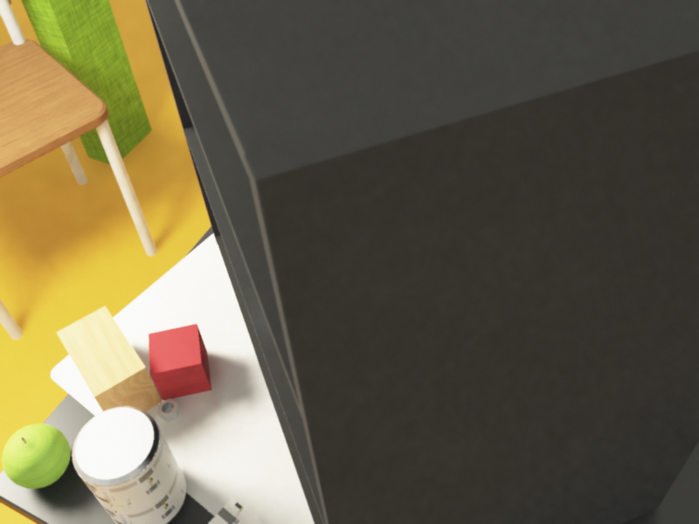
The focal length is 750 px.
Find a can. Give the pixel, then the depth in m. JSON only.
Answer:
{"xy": [129, 466], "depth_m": 0.620}

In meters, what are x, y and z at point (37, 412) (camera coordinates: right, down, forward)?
(-0.691, 0.333, 1.658)

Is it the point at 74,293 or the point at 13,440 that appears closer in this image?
the point at 13,440

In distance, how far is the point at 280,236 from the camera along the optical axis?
25.7cm

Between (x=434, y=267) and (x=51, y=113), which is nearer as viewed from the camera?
(x=434, y=267)

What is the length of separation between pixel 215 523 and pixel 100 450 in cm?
13.6

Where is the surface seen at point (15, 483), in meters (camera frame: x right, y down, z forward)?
(-0.316, 0.209, 0.708)

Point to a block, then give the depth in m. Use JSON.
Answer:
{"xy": [108, 362], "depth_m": 0.743}

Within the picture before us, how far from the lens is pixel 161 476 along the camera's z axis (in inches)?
25.61

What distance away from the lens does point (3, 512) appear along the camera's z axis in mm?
1510

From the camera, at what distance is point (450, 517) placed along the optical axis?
50.9 centimetres

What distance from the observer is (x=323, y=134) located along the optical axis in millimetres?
249

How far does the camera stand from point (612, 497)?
0.61m

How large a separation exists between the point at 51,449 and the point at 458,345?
19.89 inches

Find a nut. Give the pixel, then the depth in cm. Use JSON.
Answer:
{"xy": [167, 405], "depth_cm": 77.8}

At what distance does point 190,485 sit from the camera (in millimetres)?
724

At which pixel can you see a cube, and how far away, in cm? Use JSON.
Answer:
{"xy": [179, 361], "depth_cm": 75.6}

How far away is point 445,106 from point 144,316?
0.68 metres

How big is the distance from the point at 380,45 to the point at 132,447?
1.528ft

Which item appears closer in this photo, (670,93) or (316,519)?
(670,93)

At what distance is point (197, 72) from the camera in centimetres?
56.8
